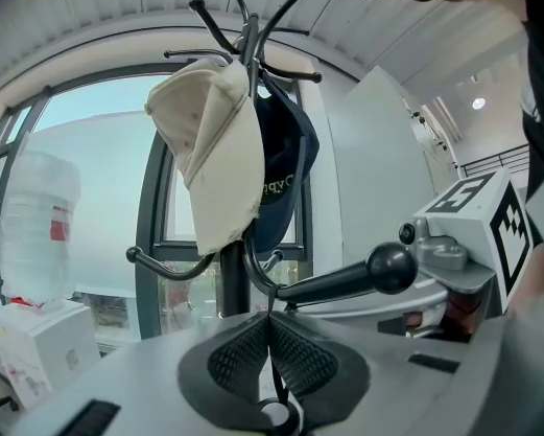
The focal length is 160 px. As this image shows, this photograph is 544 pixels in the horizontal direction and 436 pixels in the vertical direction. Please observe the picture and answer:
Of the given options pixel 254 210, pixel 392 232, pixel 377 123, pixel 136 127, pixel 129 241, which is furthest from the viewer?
pixel 136 127

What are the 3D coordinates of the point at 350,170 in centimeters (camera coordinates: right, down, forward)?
(36.2, -22.3, 68.6)

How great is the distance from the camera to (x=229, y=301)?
0.13 metres

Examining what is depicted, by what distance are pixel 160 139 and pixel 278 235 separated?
3.252 feet

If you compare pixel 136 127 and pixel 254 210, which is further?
pixel 136 127

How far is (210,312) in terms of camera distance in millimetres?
758

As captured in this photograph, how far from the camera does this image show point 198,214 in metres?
0.14

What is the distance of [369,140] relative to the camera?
22.94 inches

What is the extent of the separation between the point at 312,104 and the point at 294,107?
42.46 inches

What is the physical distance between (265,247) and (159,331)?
92.6cm

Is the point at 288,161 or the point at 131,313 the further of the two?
the point at 131,313

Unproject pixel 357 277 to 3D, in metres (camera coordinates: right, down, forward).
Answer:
(0.045, 0.030, 0.072)

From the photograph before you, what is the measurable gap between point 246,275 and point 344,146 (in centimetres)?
81.4

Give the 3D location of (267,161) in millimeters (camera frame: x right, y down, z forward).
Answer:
(-6, -84, 229)

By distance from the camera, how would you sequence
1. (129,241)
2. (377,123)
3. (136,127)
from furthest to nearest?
(136,127)
(129,241)
(377,123)

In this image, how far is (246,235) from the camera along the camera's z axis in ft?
0.46

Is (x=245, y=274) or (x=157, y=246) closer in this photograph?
(x=245, y=274)

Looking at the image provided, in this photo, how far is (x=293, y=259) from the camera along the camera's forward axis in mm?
915

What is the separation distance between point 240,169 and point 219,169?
0.064 ft

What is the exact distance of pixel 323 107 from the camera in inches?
35.05

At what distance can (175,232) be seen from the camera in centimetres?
75.9

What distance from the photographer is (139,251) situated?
15.2cm

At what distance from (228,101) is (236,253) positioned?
0.440 ft
